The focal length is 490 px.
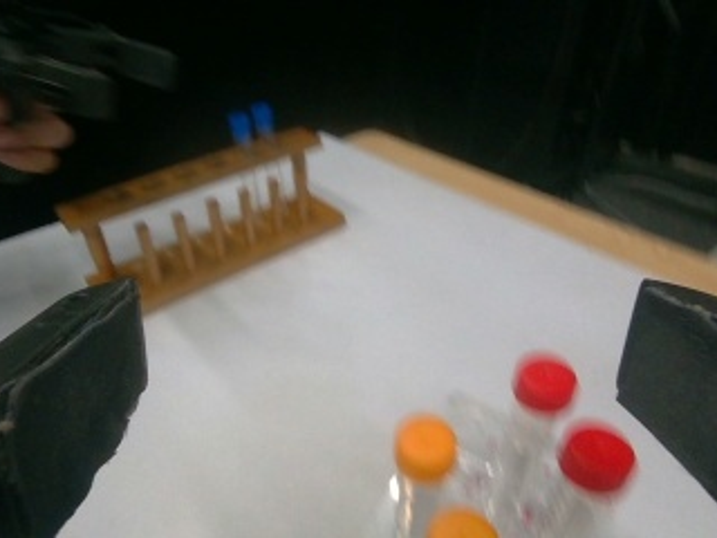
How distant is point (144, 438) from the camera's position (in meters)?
0.299

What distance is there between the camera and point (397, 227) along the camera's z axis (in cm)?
49.9

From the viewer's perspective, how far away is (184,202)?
1.766 feet

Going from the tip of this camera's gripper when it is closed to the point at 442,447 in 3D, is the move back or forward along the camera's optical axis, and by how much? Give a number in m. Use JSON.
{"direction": "forward", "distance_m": 0.049}

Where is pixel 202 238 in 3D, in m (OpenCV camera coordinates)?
(-0.148, -0.029, 0.454)

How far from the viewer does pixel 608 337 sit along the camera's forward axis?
0.374m

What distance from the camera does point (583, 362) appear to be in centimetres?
35.4

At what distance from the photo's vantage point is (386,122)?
168.5cm

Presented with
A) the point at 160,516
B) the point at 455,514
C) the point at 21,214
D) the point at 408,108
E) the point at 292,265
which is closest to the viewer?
the point at 455,514

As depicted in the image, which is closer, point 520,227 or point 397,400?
point 397,400

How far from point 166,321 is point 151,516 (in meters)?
0.161

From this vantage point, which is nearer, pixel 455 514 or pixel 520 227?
pixel 455 514

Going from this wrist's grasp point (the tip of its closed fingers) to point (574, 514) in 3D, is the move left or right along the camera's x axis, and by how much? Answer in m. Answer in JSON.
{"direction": "right", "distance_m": 0.070}

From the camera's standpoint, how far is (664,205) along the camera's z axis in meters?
1.796

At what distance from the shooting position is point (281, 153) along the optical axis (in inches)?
17.53

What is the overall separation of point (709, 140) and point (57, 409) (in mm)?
2369

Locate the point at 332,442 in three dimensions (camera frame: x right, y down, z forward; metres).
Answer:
(-0.016, 0.107, 0.299)

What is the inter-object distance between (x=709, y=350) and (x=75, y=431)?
0.296ft

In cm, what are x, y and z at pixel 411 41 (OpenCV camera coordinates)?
(16.2, -71.1, 153.0)

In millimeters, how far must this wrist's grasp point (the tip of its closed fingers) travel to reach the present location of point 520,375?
95

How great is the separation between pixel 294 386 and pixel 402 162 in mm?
421

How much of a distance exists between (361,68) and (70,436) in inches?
60.66

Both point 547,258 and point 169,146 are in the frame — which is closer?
point 547,258

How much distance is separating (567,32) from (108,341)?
5.198 ft

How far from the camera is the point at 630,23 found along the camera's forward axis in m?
1.354

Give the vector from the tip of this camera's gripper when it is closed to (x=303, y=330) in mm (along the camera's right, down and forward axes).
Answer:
(-46, 42, 266)

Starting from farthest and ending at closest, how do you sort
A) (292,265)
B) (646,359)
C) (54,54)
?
1. (292,265)
2. (54,54)
3. (646,359)
